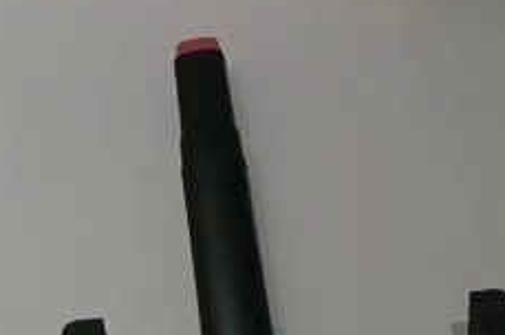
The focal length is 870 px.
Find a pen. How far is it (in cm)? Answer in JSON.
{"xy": [219, 236], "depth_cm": 18.6}
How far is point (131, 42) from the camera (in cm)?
23.9
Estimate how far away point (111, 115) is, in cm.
22.5
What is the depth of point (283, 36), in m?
0.236
